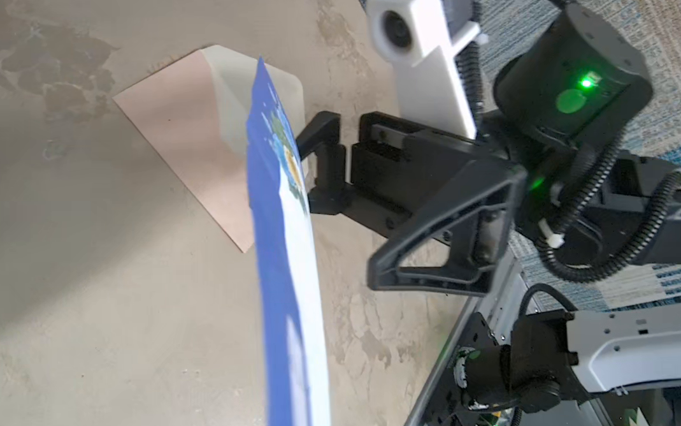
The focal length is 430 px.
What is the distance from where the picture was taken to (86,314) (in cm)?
28.1

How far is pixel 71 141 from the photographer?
0.313m

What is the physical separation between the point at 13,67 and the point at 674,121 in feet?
2.453

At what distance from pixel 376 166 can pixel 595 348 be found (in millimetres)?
309

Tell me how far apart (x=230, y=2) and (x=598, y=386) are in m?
0.542

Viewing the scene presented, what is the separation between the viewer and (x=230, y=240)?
0.379m

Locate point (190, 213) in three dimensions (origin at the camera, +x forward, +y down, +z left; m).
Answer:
(0.360, 0.001, 0.128)

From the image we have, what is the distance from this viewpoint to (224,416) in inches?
12.69

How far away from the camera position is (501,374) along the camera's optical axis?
1.611ft

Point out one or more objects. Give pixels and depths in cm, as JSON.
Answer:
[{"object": "envelope", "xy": [185, 136], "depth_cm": 38.3}]

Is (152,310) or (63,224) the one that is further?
(152,310)

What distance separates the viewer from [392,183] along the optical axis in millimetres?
277

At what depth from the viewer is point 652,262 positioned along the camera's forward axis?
314 mm

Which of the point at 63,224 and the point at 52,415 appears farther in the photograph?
the point at 63,224

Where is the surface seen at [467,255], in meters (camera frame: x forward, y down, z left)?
(0.221, 0.021, -0.064)

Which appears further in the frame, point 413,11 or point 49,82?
point 49,82

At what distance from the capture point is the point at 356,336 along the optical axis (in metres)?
0.447

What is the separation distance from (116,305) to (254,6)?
36.5 centimetres
